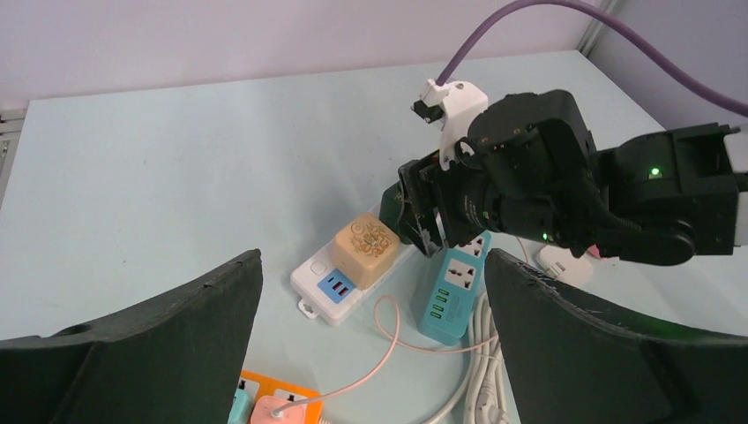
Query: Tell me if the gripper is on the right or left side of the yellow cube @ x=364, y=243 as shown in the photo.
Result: right
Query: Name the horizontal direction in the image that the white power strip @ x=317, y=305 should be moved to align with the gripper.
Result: right
